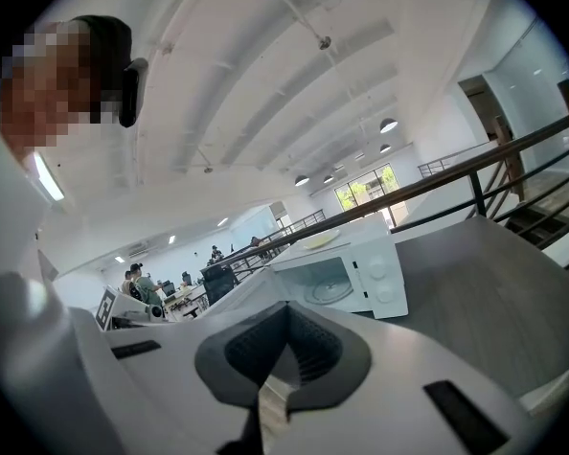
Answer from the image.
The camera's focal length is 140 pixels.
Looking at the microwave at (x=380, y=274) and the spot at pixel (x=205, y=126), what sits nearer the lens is the microwave at (x=380, y=274).
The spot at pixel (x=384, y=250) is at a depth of 0.3 m.
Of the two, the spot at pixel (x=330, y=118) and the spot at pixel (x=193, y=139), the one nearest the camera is the spot at pixel (x=193, y=139).
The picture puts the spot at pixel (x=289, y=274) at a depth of 0.6 m.
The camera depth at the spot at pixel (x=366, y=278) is 0.3 m.
